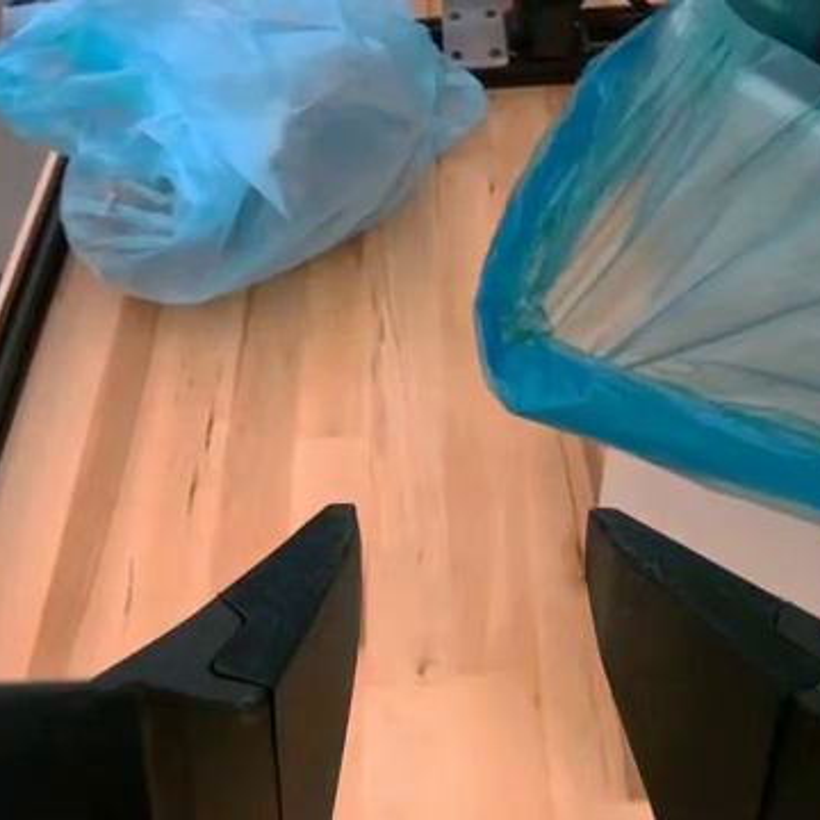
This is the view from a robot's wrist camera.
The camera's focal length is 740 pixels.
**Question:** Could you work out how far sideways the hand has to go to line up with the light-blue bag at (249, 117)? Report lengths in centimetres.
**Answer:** left by 11.0

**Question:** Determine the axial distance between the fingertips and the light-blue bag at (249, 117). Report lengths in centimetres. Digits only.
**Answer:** 36.0

